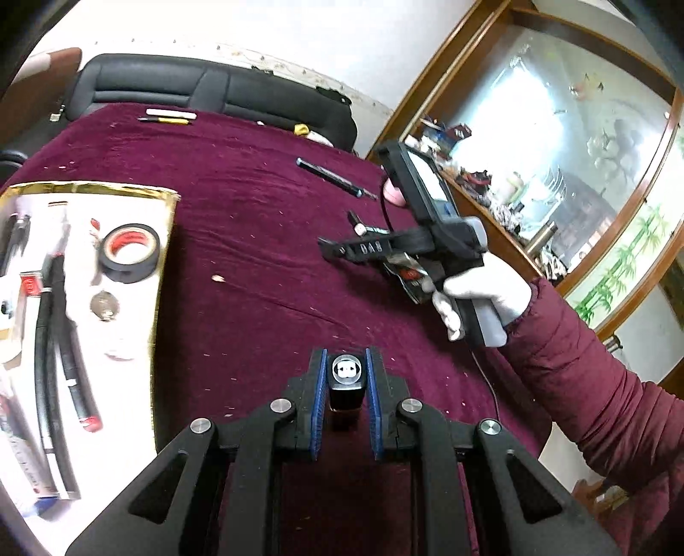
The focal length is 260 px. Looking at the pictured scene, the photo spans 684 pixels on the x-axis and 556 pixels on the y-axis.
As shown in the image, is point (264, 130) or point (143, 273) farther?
point (264, 130)

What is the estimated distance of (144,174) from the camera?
24.1cm

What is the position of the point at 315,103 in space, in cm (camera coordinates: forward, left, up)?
(124.3, 15.3, 108.7)

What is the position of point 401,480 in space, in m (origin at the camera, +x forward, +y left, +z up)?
(0.161, -0.046, -0.147)

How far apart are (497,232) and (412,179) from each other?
97.5cm

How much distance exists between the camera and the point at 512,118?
934 mm

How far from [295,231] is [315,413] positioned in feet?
0.880

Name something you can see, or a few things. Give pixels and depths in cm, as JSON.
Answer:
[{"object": "maroon tablecloth", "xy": [265, 273], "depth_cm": 24.3}, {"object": "gold-rimmed box", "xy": [164, 239], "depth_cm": 18.4}, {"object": "black snack packet", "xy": [408, 276], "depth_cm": 30.2}]

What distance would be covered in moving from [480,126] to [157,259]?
156.8 centimetres

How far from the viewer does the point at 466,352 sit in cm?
32.1

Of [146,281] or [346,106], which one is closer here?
[146,281]

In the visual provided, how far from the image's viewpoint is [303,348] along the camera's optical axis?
0.688ft

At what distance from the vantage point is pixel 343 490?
141mm

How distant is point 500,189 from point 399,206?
797mm

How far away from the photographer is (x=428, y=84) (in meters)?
1.224

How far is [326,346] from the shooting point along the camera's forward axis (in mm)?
222

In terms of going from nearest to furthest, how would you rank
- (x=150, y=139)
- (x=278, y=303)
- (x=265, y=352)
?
(x=265, y=352), (x=278, y=303), (x=150, y=139)

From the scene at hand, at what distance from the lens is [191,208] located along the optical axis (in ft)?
0.816
